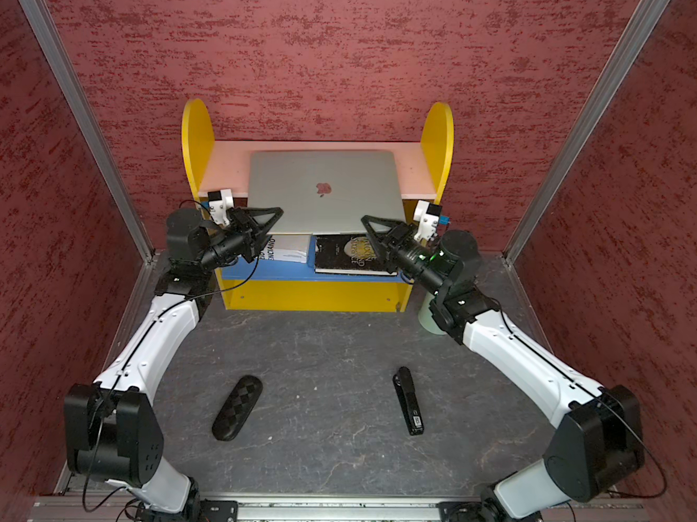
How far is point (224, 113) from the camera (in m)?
0.91
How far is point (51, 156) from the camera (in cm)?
81.6
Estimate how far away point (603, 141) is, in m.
0.89
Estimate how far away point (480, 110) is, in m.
0.91
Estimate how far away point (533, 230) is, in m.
1.15
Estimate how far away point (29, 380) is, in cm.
75.6
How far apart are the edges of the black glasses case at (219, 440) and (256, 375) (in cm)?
16.6
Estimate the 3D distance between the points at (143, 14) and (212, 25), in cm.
13.6
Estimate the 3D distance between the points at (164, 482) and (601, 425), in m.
0.58
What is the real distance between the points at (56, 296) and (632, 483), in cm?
129.9
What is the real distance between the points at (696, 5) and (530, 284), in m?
0.71
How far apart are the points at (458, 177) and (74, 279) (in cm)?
102.0
